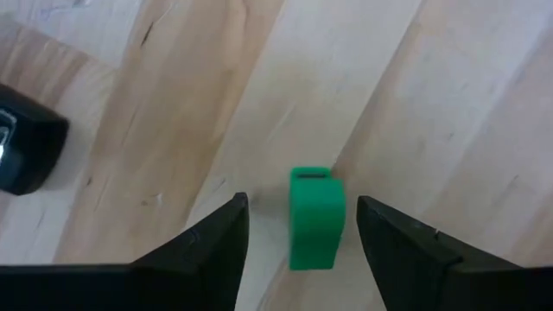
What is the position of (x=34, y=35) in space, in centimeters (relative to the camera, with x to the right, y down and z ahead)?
(-9.0, -4.5, 10.2)

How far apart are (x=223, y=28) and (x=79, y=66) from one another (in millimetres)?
56

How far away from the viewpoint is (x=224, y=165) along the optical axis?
0.115 m

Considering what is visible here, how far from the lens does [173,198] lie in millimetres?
116

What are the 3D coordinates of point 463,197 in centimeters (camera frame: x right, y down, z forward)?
(8.3, 1.8, 12.5)

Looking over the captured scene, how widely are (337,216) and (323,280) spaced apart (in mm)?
45

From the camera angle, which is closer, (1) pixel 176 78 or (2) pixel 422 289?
(2) pixel 422 289

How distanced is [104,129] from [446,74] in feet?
0.461

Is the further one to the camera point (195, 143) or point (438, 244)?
point (195, 143)

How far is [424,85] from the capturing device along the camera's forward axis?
0.378 feet

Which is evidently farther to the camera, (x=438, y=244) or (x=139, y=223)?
(x=139, y=223)

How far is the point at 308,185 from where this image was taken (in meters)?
0.105

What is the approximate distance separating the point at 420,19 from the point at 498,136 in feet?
0.202

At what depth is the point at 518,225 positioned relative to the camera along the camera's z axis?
0.423 ft

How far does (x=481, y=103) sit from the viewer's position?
4.65 inches

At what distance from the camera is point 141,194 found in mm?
115

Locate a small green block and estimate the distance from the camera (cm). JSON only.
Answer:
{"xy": [315, 215], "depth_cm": 9.9}

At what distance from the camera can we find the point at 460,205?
0.412ft
